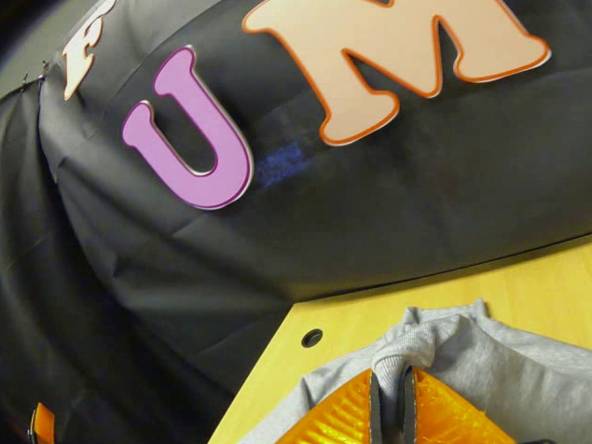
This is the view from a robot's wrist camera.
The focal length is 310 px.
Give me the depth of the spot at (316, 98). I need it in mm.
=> 408 millimeters
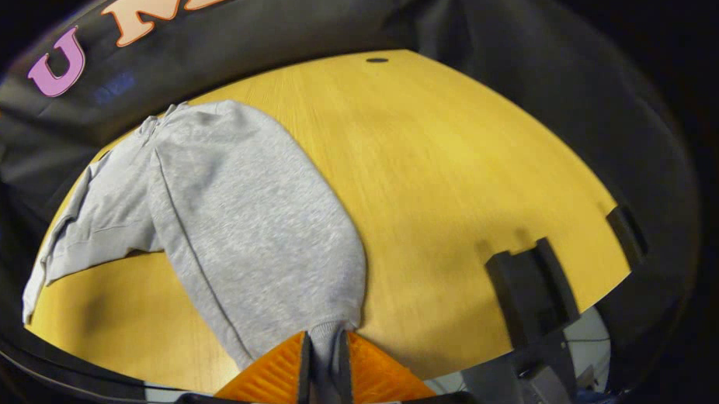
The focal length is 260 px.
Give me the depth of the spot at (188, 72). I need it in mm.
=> 491 millimeters
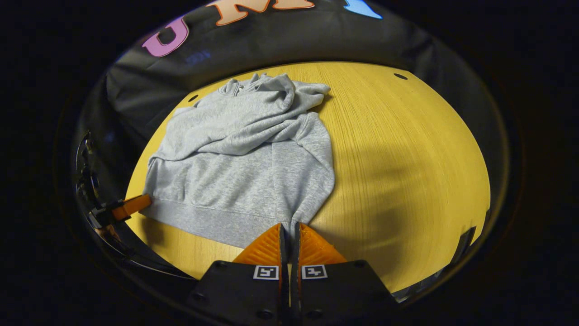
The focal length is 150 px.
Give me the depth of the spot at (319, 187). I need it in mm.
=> 174 millimeters
